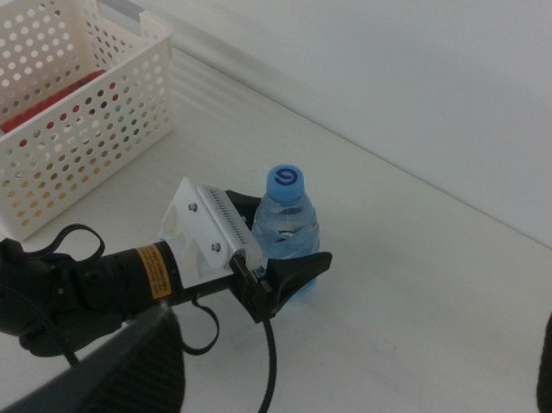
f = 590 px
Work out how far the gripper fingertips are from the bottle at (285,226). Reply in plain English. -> Straight-line range from the fingertips to the bottle at (285,226): 39.5 cm.
